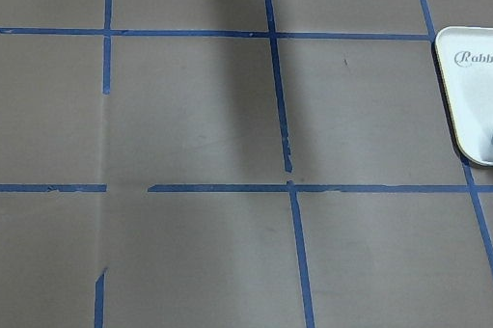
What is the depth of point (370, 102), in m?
0.935
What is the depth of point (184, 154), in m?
0.875
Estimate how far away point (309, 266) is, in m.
0.812
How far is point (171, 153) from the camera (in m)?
0.875
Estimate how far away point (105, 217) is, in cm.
83.4
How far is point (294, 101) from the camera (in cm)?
93.1
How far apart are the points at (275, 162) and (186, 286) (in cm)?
19.9
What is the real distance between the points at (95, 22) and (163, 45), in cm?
10.7
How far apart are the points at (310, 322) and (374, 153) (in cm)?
24.5
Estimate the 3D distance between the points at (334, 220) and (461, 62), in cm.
32.3
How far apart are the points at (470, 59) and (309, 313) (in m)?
0.451
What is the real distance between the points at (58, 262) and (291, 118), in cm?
36.1
